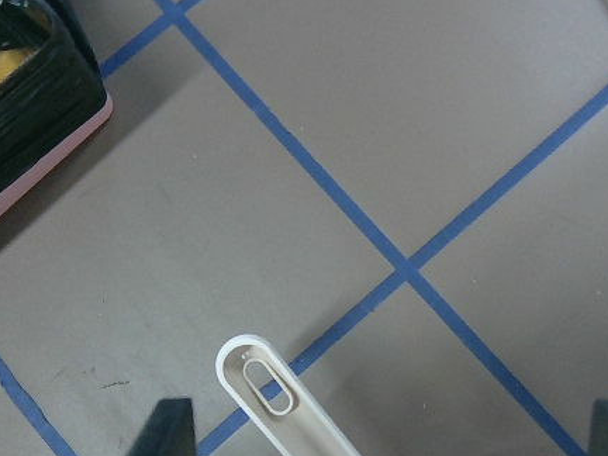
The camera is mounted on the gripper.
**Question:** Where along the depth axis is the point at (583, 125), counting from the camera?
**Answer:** That's 43.6 centimeters.

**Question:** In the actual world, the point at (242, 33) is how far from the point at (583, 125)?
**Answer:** Looks like 24.4 centimeters.

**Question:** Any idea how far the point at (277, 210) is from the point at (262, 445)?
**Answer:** Somewhere around 15.1 centimeters.

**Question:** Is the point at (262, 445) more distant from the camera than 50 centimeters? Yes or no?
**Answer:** No.

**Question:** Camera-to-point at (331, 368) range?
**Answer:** Its depth is about 40.8 centimeters.

